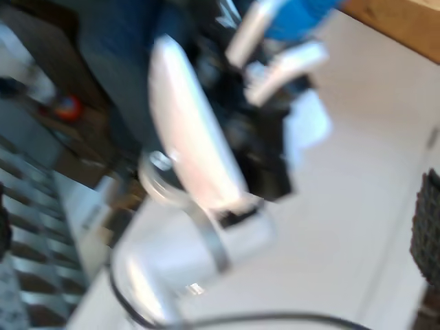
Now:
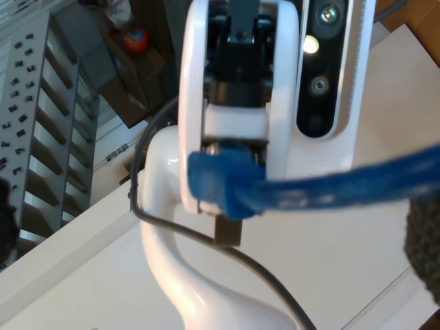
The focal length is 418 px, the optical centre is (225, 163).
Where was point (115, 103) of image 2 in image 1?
[71, 173]
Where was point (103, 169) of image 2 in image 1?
[86, 239]
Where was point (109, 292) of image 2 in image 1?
out of view
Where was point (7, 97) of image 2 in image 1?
out of view
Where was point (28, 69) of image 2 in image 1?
out of view
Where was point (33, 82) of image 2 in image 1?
out of view
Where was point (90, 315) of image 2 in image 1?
out of view
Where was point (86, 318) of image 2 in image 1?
out of view
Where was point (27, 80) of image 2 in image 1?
out of view
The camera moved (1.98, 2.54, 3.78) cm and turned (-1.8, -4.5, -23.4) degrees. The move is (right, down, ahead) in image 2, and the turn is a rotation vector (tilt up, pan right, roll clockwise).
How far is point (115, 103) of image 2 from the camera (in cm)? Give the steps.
In image 1: (71, 173)
Lens distortion: small
Corrected for the turn = (71, 173) rotated by (1.8, 4.5, 23.4) degrees = (117, 106)
Parallax in y = 106 − 103 = 3 px, too small to triangulate
Depth ≈ 455.4 cm
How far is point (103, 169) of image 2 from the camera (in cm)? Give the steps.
In image 1: (86, 239)
Lens distortion: small
Corrected for the turn = (86, 239) rotated by (1.8, 4.5, 23.4) degrees = (106, 171)
Parallax in x = 106 − 103 = 3 px, too small to triangulate
Depth ≈ 470.0 cm
